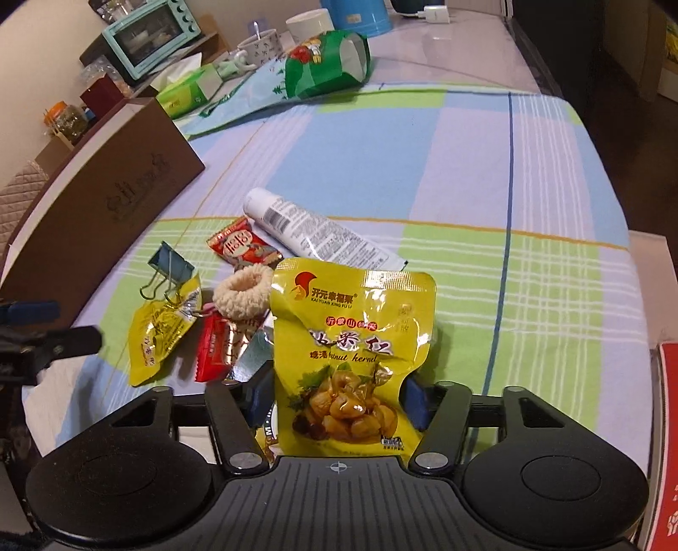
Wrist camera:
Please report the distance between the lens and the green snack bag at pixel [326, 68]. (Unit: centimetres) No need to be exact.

31 cm

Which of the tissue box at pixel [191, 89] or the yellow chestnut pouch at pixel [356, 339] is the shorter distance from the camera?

the yellow chestnut pouch

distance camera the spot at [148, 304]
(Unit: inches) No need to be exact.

10 in

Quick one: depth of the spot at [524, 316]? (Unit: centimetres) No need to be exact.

17 cm

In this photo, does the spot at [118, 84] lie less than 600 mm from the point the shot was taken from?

no

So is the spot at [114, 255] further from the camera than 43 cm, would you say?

no

